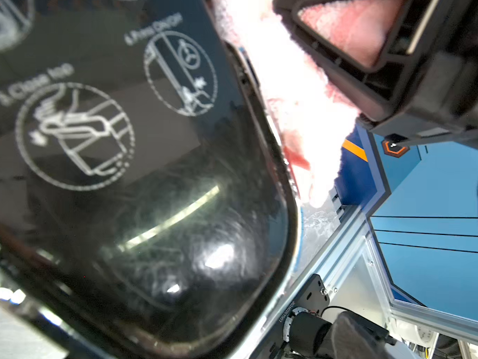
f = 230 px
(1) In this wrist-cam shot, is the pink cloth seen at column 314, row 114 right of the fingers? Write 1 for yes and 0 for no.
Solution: 1
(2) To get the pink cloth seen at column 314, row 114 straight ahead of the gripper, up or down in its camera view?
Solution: Up.
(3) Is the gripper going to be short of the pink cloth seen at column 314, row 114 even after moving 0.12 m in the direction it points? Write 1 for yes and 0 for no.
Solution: 0
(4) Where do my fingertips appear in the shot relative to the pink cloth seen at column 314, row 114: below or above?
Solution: Below.
